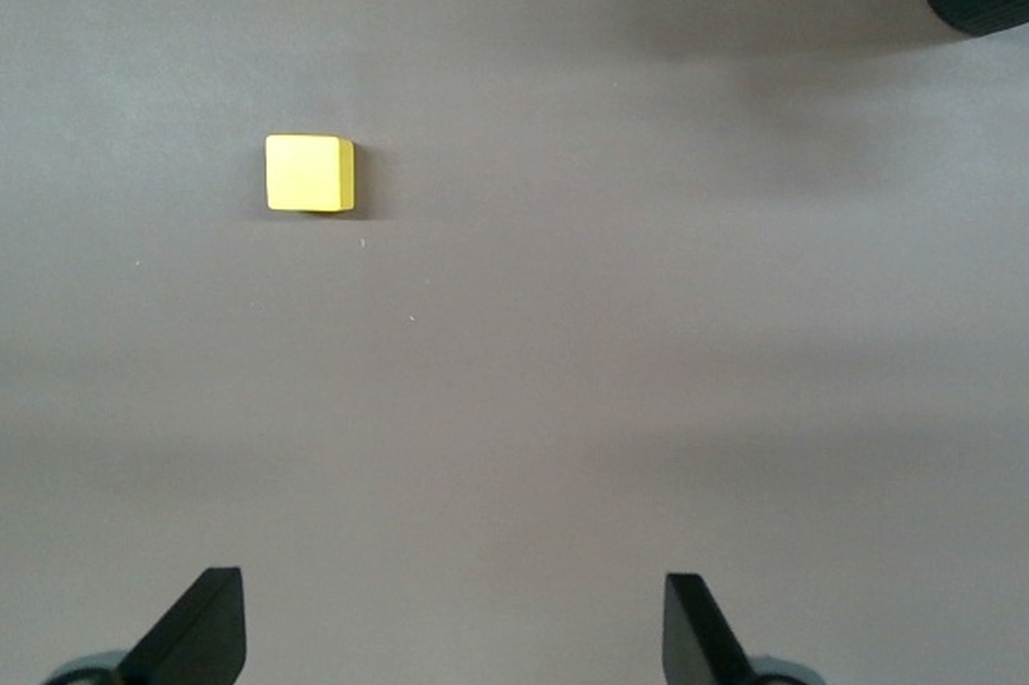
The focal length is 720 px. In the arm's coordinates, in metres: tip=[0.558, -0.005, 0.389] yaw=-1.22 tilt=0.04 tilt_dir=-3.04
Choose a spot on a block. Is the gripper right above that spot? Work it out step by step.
Block: pixel (308, 169)
Going straight down, the gripper lands at: (494, 327)
Gap right in the image ≈ -0.121 m
Gap up in the image ≈ 0.117 m
Image right, in the arm's axes = (cos(yaw), sin(yaw)) = (cos(-1.22), sin(-1.22)) = (0.344, -0.939)
Image up, in the arm's axes = (-sin(yaw), cos(yaw)) = (0.939, 0.344)
Move = gap right × image right + gap up × image up = -0.121 × (0.344, -0.939) + 0.117 × (0.939, 0.344) = (0.068, 0.154) m
Goal = tip + move = (0.558, -0.005) + (0.068, 0.154) = (0.626, 0.149) m
Distance to move = √(0.068² + 0.154²) = 0.168 m
Lined up (within 0.02 m)? 0.168 ≥ 0.02, so no
